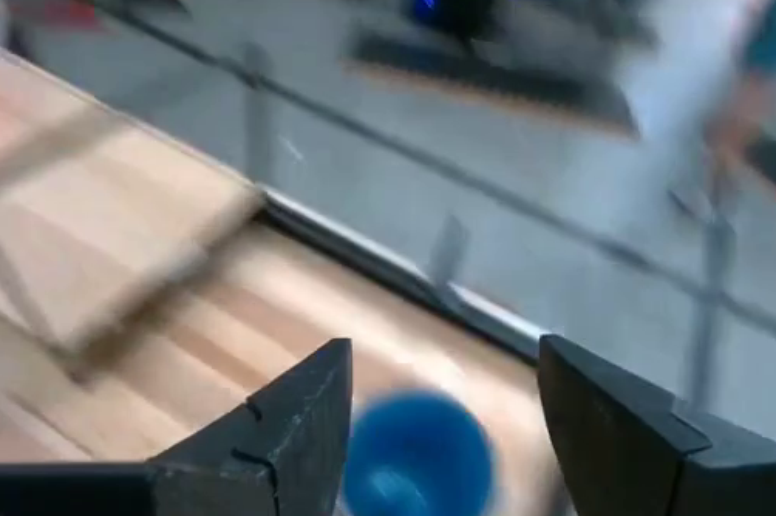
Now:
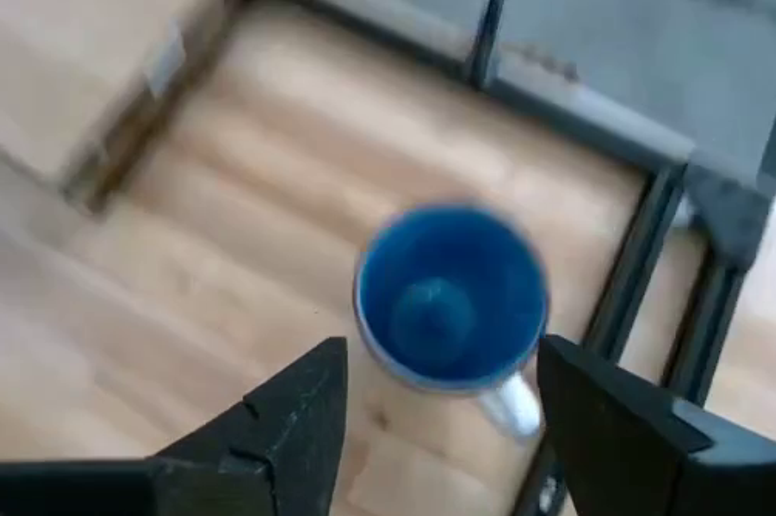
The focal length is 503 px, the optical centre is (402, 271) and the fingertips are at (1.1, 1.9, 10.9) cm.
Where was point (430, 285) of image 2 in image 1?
[385, 478]
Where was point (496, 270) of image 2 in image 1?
[454, 457]
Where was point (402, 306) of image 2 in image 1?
[357, 498]
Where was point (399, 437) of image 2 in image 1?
out of view
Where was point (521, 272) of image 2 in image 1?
[476, 454]
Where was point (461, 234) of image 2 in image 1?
[424, 422]
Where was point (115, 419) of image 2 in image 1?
out of view
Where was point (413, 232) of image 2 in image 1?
[384, 415]
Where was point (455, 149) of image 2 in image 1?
[414, 354]
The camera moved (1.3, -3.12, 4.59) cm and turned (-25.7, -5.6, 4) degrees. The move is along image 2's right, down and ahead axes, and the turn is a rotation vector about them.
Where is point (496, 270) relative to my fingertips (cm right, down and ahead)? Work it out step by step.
Same point in image 1: (454, 457)
Lens distortion: small
Without the rotation = (454, 457) rotated by (25.7, 5.6, -4) degrees = (505, 219)
Disparity in y = 219 - 270 = -51 px
Pixels from centre = 219 - 271 = -52 px
Depth = (focal length * move down - pixels from centre * move ahead) / disparity = (503 * (-3.12) - (-52) * 4.59) / (-51) = (-1569.36 - (-238.68)) / (-51) = -1330.68 / (-51) = 26.1 cm
Right of the camera = (x - centre x) * depth / focal length = (496 - 402) * 26.1 / 503 = 4.9 cm
Down from the camera = (y - centre y) * depth / focal length = (270 - 271) * 26.1 / 503 = -0.1 cm
Offset = (right, down, depth) - fingertips = (4.9, -0.1, 26.1) - (1.1, 1.9, 10.9) = (3.8, -2.0, 15.2) cm
If I closed now, would that point be between the fingertips? no
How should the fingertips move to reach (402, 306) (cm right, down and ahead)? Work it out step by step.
Same point in image 1: (357, 498)
Lens distortion: small
Without the rotation = (357, 498) rotated by (25.7, 5.6, -4) degrees = (416, 259)
Disparity in y = 259 - 306 = -47 px
Pixels from centre = 259 - 271 = -12 px
Depth = (focal length * move down - pixels from centre * move ahead) / disparity = (503 * (-3.12) - (-12) * 4.59) / (-47) = (-1569.36 - (-55.08)) / (-47) = -1514.28 / (-47) = 32.2 cm
Right of the camera = (x - centre x) * depth / focal length = (402 - 402) * 32.2 / 503 = 0.0 cm
Down from the camera = (y - centre y) * depth / focal length = (306 - 271) * 32.2 / 503 = 2.2 cm
Offset = (right, down, depth) - fingertips = (0.0, 2.2, 32.2) - (1.1, 1.9, 10.9) = (-1.1, 0.3, 21.3) cm
If I closed now, would that point be between the fingertips? no
